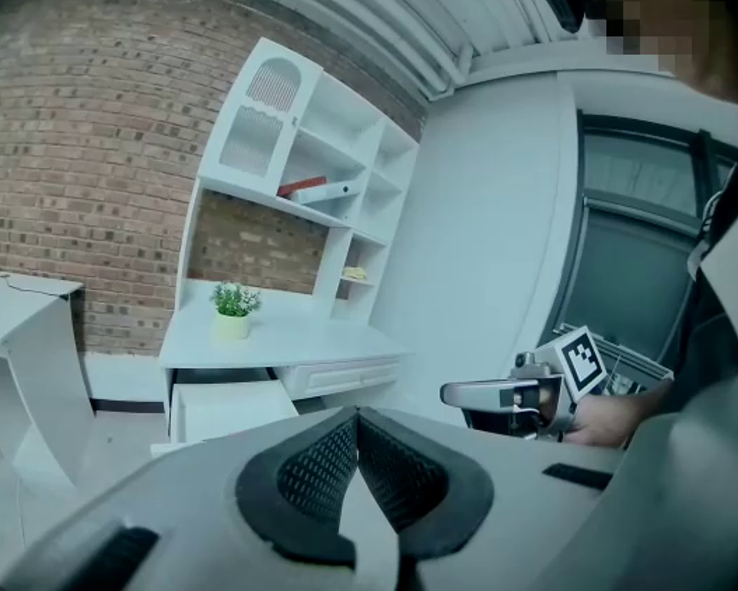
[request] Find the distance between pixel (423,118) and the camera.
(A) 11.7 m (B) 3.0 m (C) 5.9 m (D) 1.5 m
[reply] (D)
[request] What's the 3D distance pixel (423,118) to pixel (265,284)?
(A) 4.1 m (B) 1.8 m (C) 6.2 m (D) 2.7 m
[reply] (B)
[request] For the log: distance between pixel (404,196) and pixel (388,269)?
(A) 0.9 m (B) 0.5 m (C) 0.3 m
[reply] (B)
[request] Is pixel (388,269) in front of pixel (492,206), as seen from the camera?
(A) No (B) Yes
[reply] (A)
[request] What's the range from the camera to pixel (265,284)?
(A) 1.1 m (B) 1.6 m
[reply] (A)
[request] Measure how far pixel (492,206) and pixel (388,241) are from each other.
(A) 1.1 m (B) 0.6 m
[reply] (B)
